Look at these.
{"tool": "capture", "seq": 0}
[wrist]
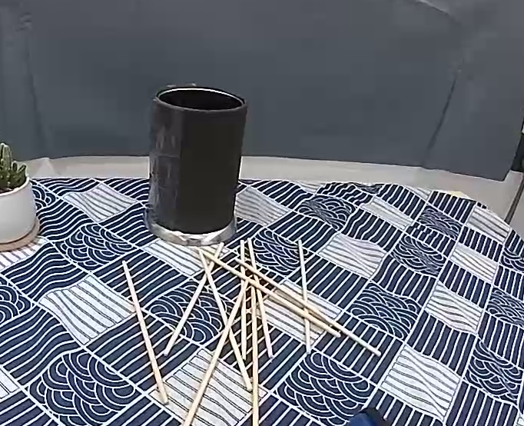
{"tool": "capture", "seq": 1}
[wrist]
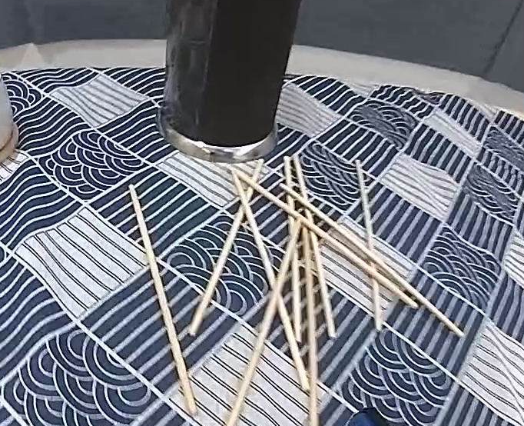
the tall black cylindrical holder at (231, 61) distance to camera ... 365 mm.
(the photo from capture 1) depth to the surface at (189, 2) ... 342 mm.
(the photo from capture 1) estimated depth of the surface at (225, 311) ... 312 mm.
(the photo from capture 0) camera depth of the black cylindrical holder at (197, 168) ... 520 mm.
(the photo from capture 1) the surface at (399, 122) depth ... 546 mm.
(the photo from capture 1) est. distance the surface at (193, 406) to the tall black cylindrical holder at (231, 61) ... 258 mm.
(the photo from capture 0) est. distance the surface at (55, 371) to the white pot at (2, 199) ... 212 mm.
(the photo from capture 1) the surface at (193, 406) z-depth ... 257 mm.
